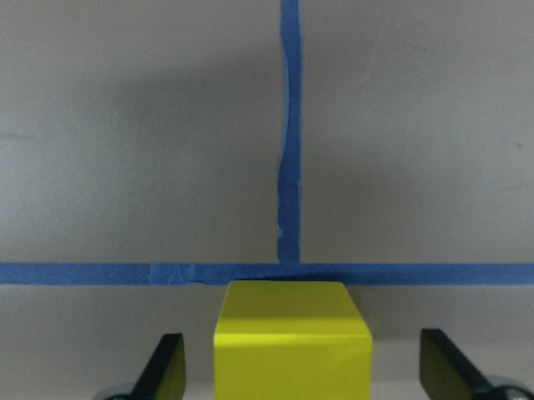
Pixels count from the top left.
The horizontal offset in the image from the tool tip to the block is 0.4 cm left.
